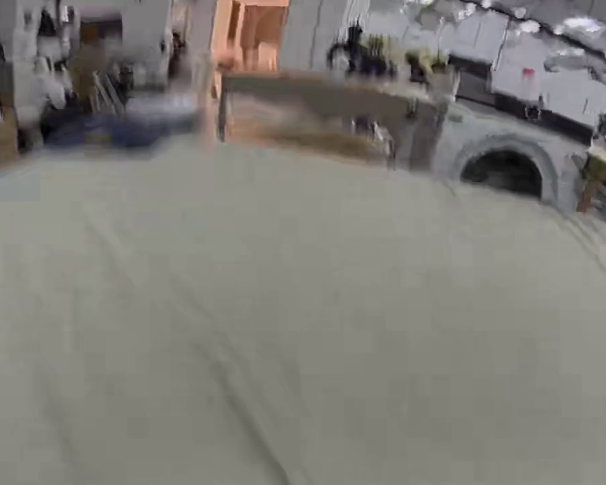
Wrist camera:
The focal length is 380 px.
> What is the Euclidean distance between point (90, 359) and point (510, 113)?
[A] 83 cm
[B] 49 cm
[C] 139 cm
C
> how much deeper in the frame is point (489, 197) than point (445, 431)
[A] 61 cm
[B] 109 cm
A
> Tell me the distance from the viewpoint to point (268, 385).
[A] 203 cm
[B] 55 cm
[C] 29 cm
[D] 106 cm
C
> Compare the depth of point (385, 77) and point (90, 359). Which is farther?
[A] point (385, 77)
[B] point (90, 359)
A
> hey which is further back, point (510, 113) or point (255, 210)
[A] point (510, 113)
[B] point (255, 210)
A
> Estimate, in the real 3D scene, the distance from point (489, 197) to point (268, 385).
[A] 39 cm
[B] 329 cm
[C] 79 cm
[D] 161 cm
C
